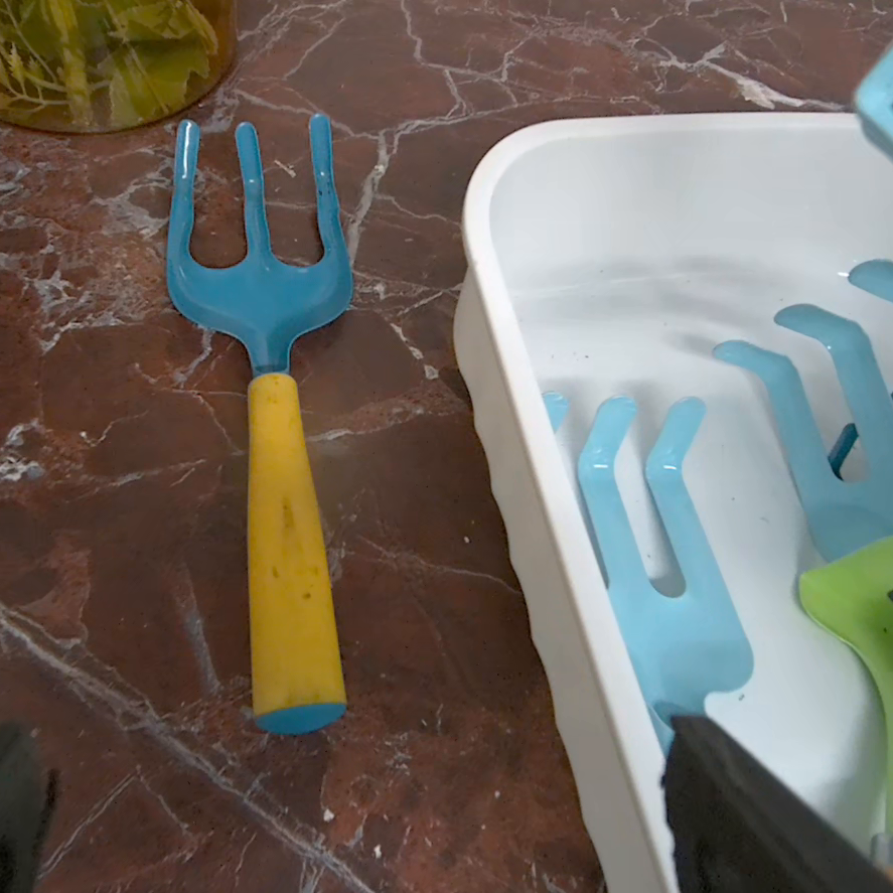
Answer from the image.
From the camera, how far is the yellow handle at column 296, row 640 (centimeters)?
~18.3 cm
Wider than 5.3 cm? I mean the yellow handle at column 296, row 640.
nope
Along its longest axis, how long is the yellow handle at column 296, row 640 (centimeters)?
~10.1 cm
